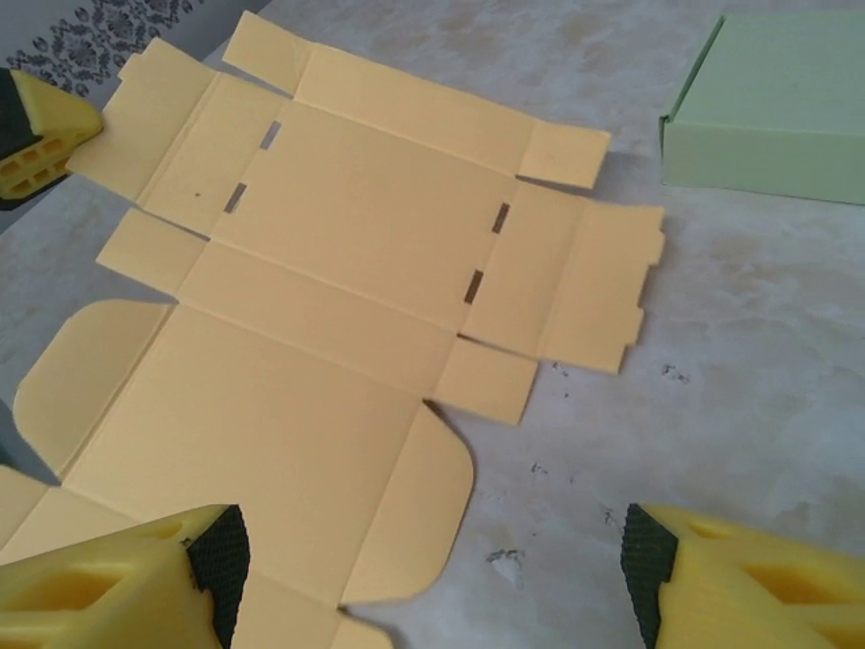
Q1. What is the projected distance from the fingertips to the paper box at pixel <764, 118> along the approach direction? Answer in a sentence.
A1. Measured along the approach axis, the fingertips are short of the paper box at pixel <764, 118> by 0.216 meters.

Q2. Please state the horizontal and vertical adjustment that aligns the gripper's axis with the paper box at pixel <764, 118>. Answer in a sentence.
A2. It's 0.167 meters to the right and 0.053 meters up in the gripper's frame.

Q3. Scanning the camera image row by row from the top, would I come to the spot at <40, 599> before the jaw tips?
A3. No.

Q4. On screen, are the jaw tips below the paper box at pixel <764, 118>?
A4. Yes.

